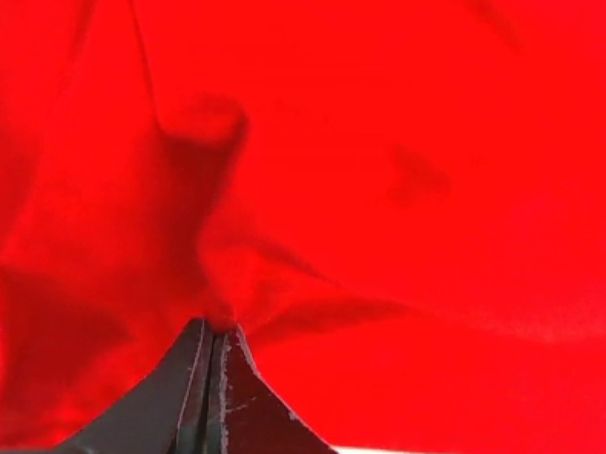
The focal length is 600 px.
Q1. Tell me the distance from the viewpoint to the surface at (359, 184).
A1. 16.6 centimeters

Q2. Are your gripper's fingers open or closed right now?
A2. They look closed or nearly closed, with their tips together.

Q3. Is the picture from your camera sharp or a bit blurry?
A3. It is a bit blurry, with soft detail across the folds.

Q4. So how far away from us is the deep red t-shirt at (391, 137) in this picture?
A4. 16.2 centimeters

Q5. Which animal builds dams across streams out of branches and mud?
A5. Beavers build dams out of branches and mud.

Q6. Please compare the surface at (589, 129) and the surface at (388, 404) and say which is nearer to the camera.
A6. the surface at (589, 129)

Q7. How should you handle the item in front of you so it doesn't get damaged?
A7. Pinch a fold firmly but gently and lift it slowly, so the fabric doesn't snag or stretch.

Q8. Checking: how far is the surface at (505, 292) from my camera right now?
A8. 18.2 centimeters

